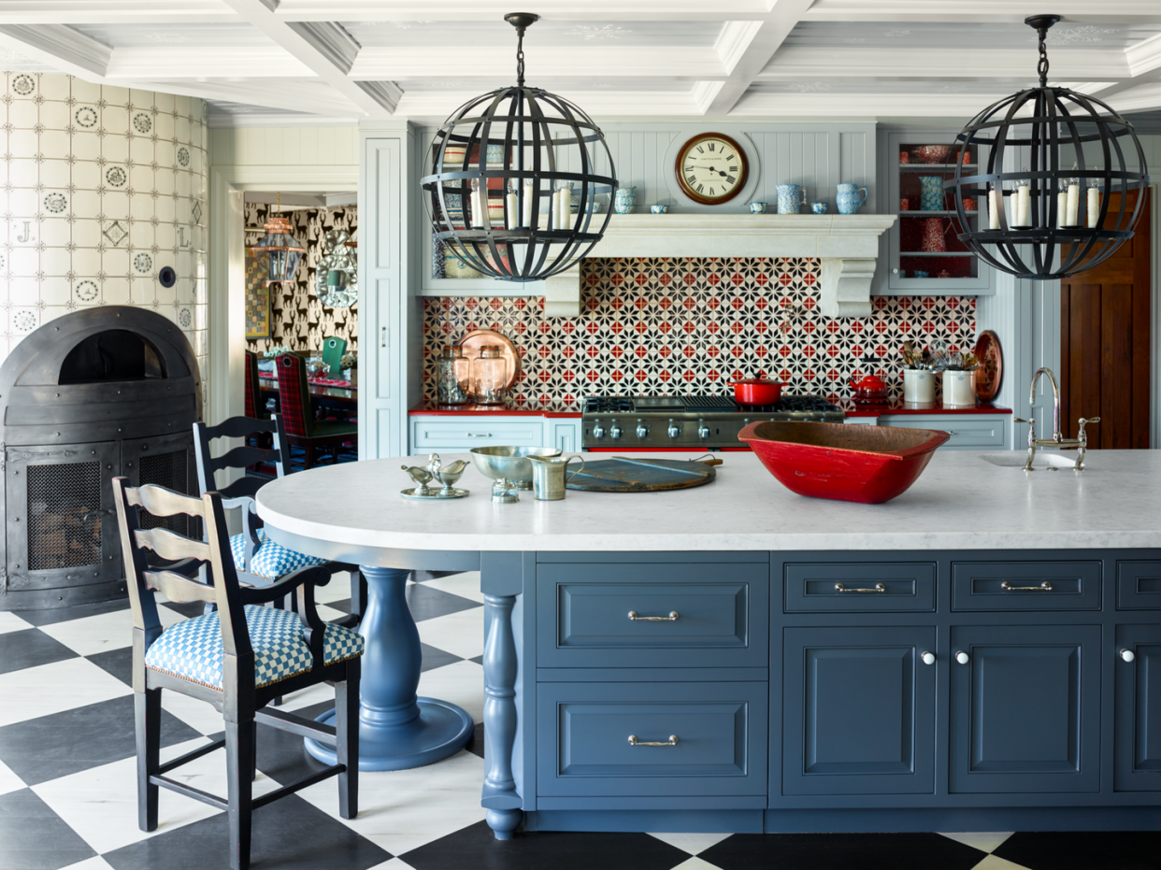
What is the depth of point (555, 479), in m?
2.81
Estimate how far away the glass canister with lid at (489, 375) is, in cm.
603.9
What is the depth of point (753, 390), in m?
5.60
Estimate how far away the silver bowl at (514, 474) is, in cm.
290.2
